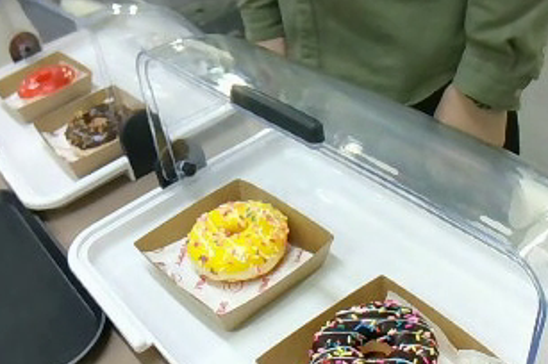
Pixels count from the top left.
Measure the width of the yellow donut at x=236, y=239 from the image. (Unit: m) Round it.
I'd say 0.09 m.
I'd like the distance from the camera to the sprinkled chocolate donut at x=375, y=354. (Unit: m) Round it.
Around 0.44 m.
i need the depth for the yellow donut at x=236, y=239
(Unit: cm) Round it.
Roughly 57 cm from the viewpoint.
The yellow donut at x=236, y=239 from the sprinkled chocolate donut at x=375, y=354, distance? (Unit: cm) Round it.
I'd say 18 cm.
